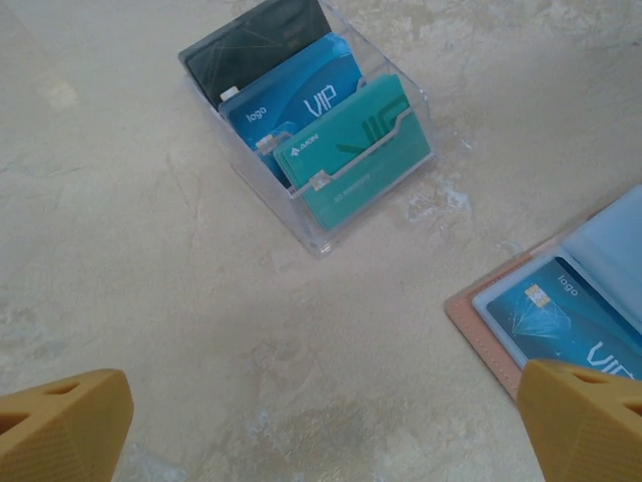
Operator: What advance is still needed to bring the fingertips level with the blue credit card at (566, 327)?
A. 0.087m
B. 0.060m
Robot: A
Operator: Test item: indicate whether the blue credit card at (566, 327) is located left or right of the gripper.
A. right
B. left
Robot: A
Operator: Which way, and how far, should the hand shift sideways to be centered on the holder at (482, 311)?
A. right: 0.085m
B. left: 0.085m
Robot: A
